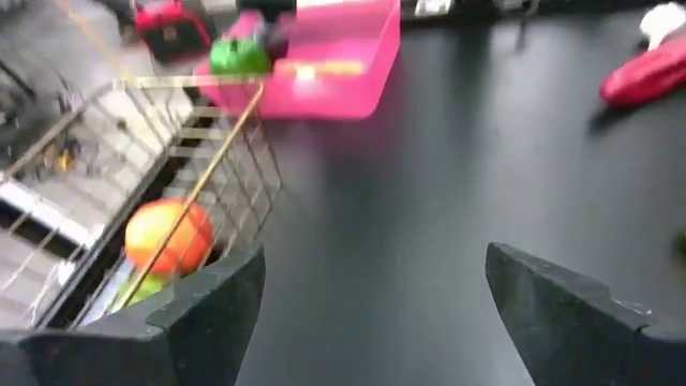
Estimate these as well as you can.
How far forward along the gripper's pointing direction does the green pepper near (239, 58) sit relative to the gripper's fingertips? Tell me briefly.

Estimated 394 millimeters.

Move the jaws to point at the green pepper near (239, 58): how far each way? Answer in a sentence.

Shift it 152 millimeters left and 71 millimeters up.

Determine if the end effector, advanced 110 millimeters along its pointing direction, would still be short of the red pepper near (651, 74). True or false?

true

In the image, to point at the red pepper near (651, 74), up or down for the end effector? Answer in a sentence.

Shift up.

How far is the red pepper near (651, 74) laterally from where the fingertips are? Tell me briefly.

Close to 284 millimeters right.

